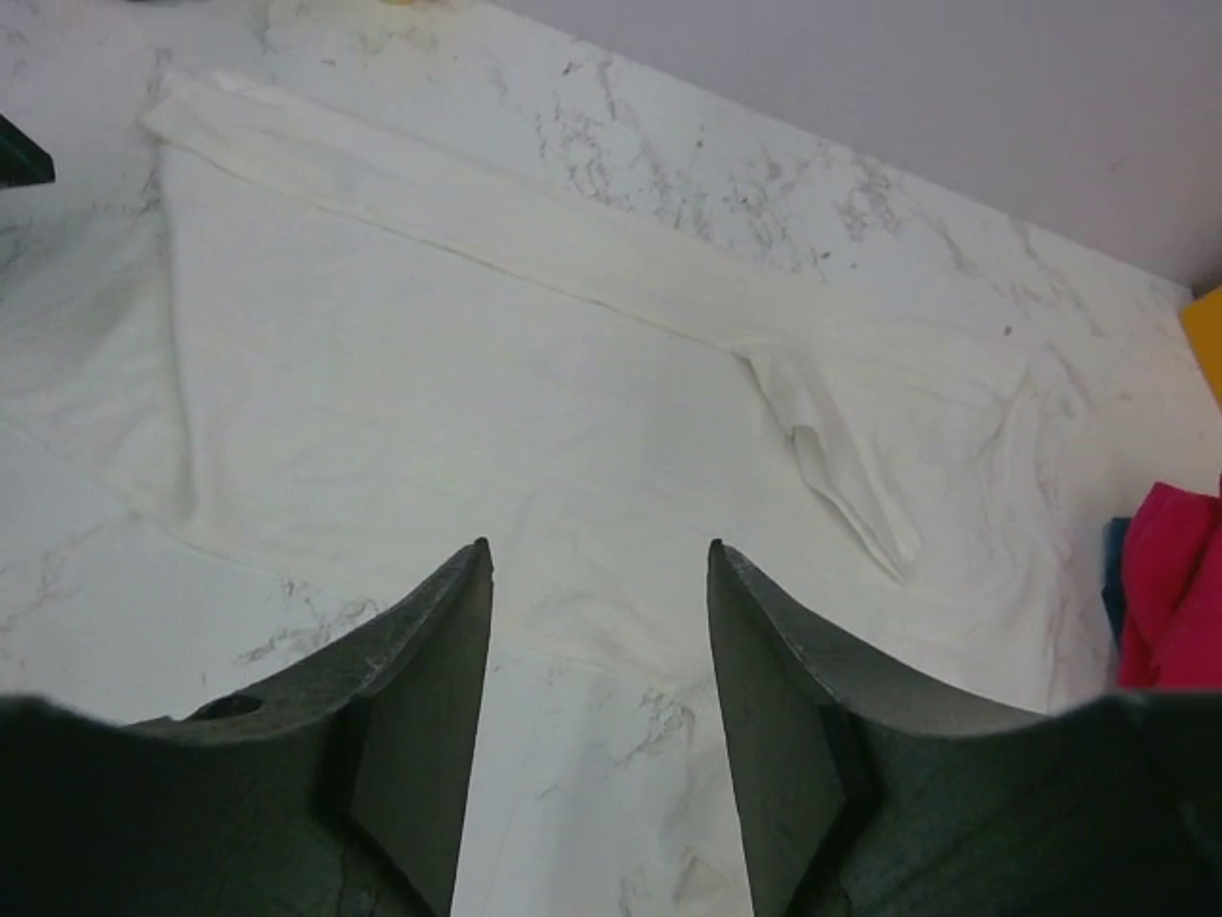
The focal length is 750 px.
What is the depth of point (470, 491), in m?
0.409
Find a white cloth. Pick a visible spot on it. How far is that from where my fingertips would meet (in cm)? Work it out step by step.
Where the fingertips would meet: at (597, 564), depth: about 14.9 cm
White cloth: at (384, 373), depth: about 43.5 cm
Ahead = object depth - fingertip depth = 43.5 - 14.9 = 28.6 cm
Right of the fingertips: about -12.8 cm
Down from the fingertips: about -7.1 cm
Distance = sqrt(ahead^2 + right^2 + down^2) = sqrt(28.6^2 + (-12.8)^2 + (-7.1)^2) = 32.1 cm
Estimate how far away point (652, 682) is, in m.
0.380
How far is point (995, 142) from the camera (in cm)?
67.1
